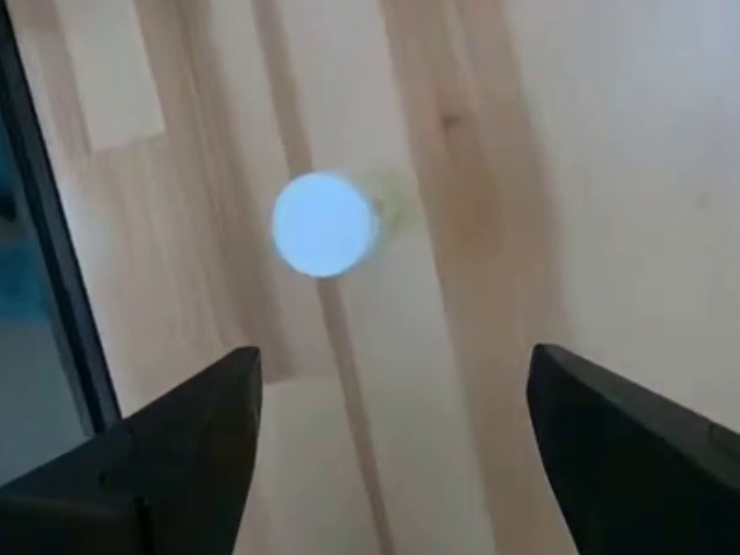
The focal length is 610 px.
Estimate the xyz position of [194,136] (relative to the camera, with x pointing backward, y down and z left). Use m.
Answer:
(-0.220, -0.052, 0.065)

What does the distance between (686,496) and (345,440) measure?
6.85 inches

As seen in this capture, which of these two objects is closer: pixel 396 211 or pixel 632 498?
pixel 632 498

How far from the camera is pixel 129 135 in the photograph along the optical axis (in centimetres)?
22.5

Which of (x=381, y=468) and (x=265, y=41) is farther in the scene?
(x=381, y=468)

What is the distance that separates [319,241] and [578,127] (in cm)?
9.6

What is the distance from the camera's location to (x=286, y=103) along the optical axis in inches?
8.27

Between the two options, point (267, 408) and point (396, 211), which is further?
point (267, 408)

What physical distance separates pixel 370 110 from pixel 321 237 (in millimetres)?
72

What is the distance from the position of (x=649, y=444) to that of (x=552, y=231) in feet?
0.44

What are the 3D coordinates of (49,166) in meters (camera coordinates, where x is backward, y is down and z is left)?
(-0.235, -0.045, 0.130)

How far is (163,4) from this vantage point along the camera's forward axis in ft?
0.70

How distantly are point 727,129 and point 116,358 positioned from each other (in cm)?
23.5

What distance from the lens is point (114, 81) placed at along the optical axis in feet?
0.73

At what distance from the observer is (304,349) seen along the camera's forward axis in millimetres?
227

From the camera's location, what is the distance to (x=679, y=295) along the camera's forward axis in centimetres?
19.6

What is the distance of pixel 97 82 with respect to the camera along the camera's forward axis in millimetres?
223

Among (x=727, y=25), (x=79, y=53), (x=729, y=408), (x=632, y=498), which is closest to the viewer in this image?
(x=632, y=498)

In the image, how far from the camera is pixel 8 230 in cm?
119.0

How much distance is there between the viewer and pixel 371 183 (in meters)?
0.21

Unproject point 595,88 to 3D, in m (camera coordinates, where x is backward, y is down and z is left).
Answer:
(-0.189, -0.059, -0.070)

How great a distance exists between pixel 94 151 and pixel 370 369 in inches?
5.37

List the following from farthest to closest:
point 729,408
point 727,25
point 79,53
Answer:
point 79,53, point 729,408, point 727,25
